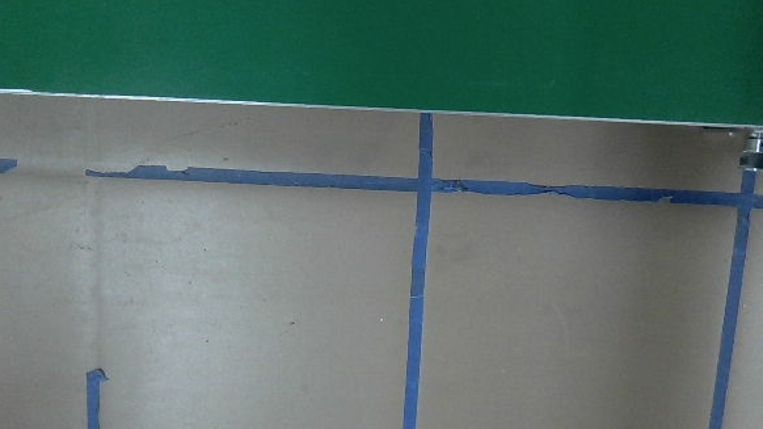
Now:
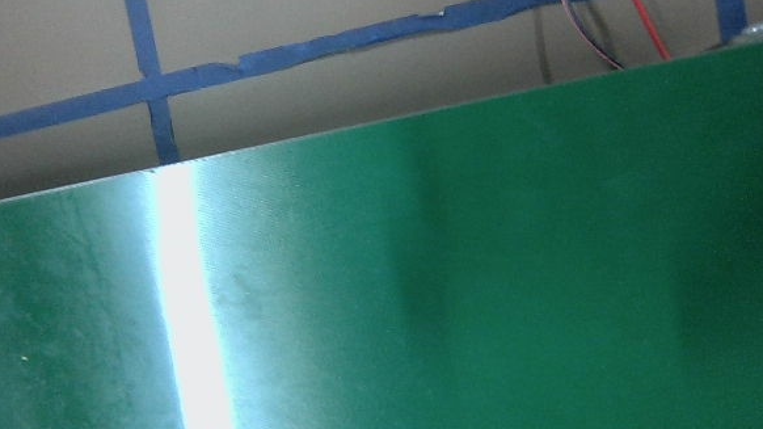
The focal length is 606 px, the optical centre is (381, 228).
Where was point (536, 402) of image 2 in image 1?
[672, 30]
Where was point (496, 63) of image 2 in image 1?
out of view
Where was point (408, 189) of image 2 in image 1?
out of view
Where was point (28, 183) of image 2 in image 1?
out of view
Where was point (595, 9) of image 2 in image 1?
out of view
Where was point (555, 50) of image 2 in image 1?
out of view
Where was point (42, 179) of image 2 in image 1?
out of view
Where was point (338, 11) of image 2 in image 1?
out of view
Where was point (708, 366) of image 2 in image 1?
[755, 27]
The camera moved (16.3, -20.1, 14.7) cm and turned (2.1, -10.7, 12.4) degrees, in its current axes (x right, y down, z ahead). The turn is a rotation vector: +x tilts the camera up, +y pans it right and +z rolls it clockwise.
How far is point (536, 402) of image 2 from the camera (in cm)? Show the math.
In image 1: (672, 30)
Lens distortion: small
Corrected for the turn = (672, 30) rotated by (-2.1, 10.7, -12.4) degrees = (766, -42)
Shift in y = -42 − 402 = -444 px
Pixels from centre = -42 − 228 = -270 px
Depth = (focal length × move down − pixels from centre × move ahead) ÷ shift = (606 × (-20.1) − (-270) × 14.7) ÷ (-444) = (-12180.6 − (-3969)) ÷ (-444) = -8211.6 ÷ (-444) = 18.5 cm
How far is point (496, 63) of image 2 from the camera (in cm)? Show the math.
In image 1: out of view, so can't triangulate
Depth by eye ≈ 24.3 cm
